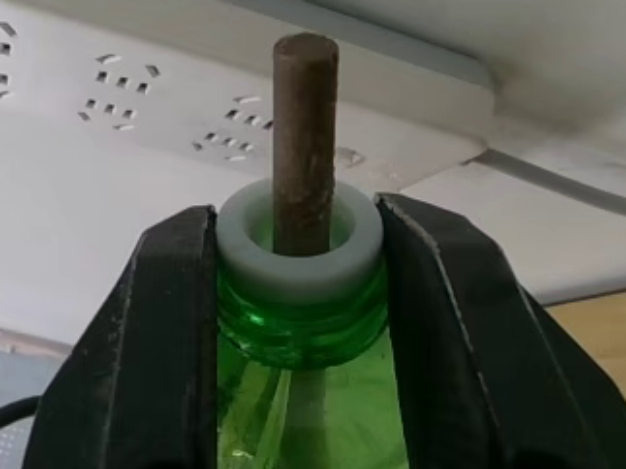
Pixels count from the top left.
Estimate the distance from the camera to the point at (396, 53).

about 0.211 m

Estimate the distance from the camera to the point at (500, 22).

about 0.209 m

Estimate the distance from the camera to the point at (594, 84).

about 0.233 m

